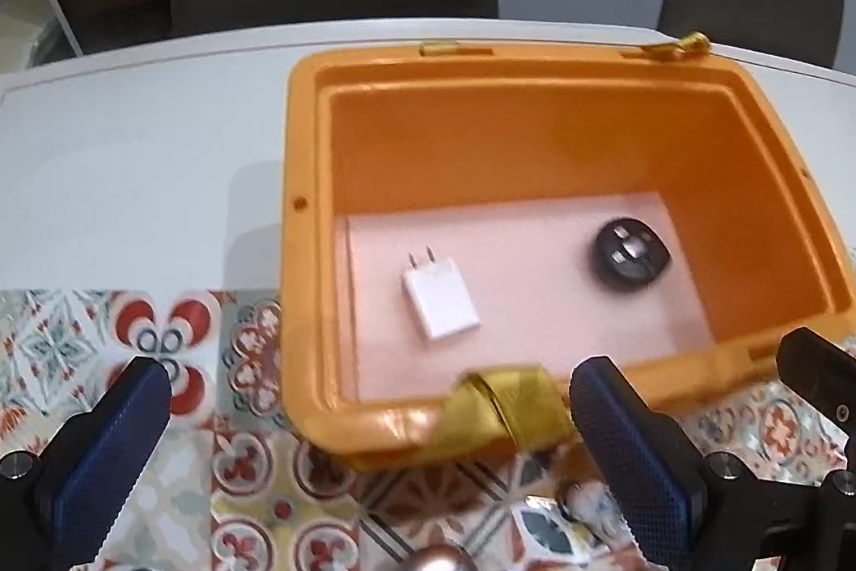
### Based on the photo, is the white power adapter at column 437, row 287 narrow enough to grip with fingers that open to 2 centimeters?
no

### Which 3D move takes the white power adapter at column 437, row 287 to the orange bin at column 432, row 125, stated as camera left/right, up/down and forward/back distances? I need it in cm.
0.5 to the left; 9.5 up; 1.9 back

